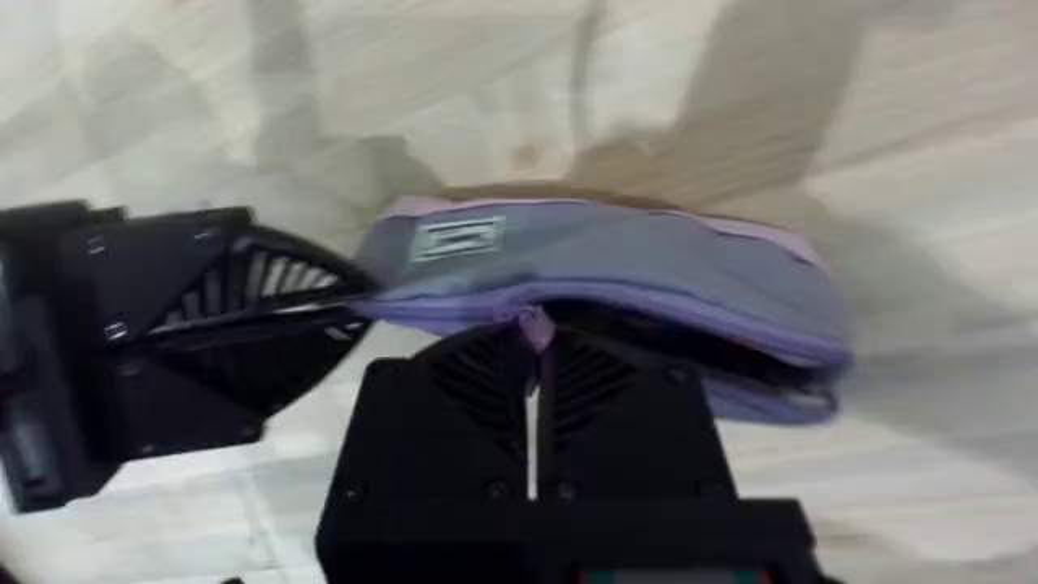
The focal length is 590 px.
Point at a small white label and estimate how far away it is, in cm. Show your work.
Position in the image: (459, 237)
Opposite edges: (412, 244), (501, 234)
Apparent span = √((501 - 412)² + (244 - 234)²) = 90 px
Actual span ≈ 4.2 cm
Distance = focal length · actual span / apparent span = 590 · 4.2 / 90 = 27.5 cm
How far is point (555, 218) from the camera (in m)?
0.258
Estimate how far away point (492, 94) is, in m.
0.294
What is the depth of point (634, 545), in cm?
9.9
